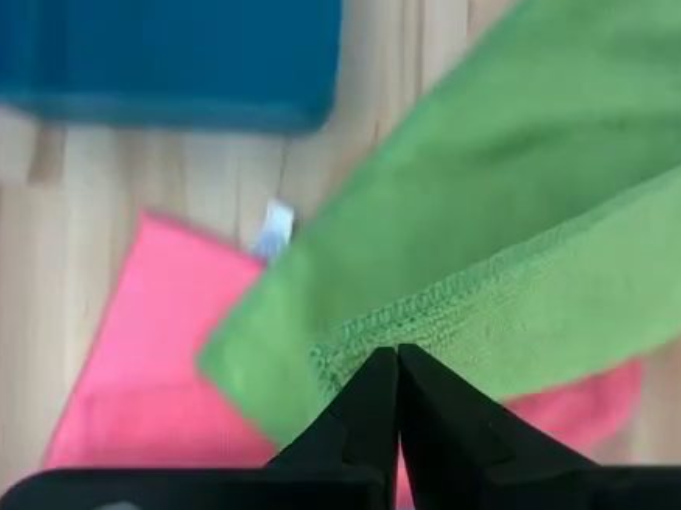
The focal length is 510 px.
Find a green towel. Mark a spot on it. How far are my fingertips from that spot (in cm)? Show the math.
Where the fingertips would meet: pixel (393, 369), depth ≈ 11.0 cm
Green towel: pixel (599, 184), depth ≈ 26.6 cm
Ahead = object depth − fingertip depth = 26.6 − 11.0 = 15.6 cm
Right of the fingertips ≈ 12.4 cm
Down from the fingertips ≈ -7.0 cm
Distance = √(ahead² + right² + down²) = √(15.6² + 12.4² + (-7.0)²) = 21.1 cm
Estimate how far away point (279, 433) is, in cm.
25.8
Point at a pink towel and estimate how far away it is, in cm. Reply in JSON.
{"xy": [150, 417], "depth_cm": 26.2}
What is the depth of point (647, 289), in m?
0.250
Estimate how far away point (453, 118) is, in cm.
26.7
